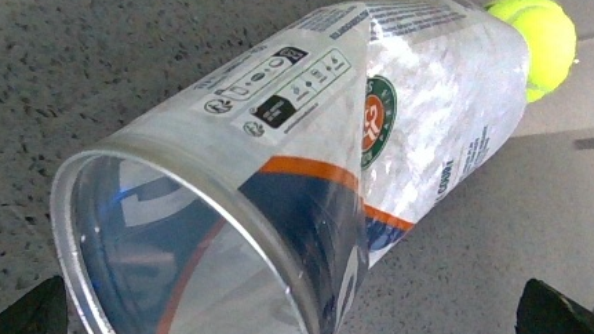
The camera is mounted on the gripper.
If we cropped this photo down to only its right half, would the ball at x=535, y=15 still be in it? yes
Suppose the robot wants the ball to leave its view as fast as possible. Should it rotate the camera left or right? left
